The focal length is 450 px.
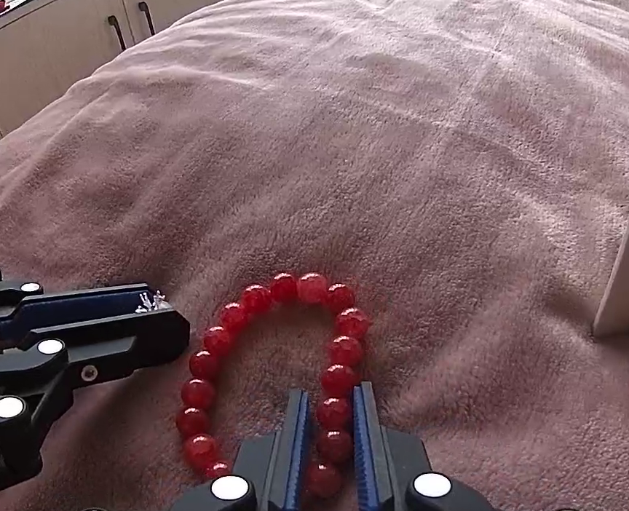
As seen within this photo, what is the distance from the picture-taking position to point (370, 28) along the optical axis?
29.4 cm

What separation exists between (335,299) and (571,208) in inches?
4.06

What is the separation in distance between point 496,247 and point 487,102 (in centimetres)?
10.1

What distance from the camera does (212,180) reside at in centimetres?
18.3

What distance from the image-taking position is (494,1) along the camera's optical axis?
0.32 m

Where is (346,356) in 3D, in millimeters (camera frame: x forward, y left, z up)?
(123, -9, -28)

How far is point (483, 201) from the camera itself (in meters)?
0.16

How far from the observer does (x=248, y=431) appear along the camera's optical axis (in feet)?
0.38

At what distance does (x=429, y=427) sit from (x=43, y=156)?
0.24 meters

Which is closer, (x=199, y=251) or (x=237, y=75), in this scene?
(x=199, y=251)

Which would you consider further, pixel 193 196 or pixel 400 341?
pixel 193 196

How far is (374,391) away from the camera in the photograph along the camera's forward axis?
119 mm

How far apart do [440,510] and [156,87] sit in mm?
271

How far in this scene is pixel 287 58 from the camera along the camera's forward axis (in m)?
0.26

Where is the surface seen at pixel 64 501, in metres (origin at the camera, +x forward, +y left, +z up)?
(0.102, 0.075, -0.071)

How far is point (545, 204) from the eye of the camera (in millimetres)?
159
